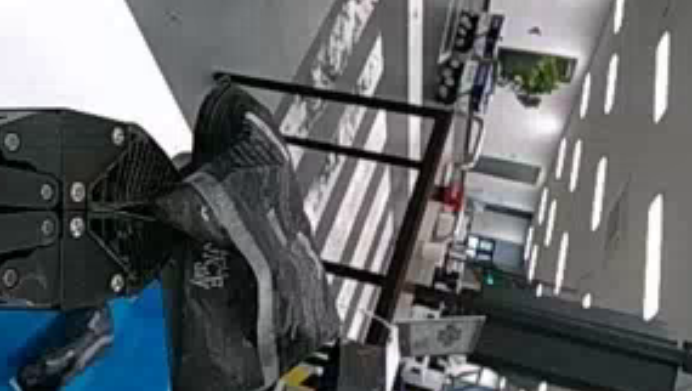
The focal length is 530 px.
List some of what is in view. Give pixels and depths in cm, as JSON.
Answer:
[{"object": "small dark packet", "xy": [64, 358], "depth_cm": 47.2}]

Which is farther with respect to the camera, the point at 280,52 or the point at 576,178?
the point at 576,178

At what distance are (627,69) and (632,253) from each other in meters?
3.017

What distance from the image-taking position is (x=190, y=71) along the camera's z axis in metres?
1.899

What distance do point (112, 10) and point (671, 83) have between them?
21.009 ft

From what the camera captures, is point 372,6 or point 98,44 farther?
point 372,6

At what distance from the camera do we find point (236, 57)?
2.184m

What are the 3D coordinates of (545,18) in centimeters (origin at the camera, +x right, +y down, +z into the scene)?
(335.9, -299.3, 889.4)

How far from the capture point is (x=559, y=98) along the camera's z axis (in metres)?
8.951

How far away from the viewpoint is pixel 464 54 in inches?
317.69

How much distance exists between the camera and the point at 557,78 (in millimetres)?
8798

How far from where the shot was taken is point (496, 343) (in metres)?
1.756

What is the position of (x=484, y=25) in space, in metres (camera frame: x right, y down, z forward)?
(2.170, -2.666, 8.281)

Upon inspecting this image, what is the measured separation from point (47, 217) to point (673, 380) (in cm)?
195.8

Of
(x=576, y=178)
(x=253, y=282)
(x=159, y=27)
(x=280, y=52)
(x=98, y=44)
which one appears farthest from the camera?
(x=576, y=178)

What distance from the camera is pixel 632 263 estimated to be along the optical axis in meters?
5.583

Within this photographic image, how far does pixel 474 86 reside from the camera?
8.083 metres

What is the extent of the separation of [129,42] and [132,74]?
0.033 m
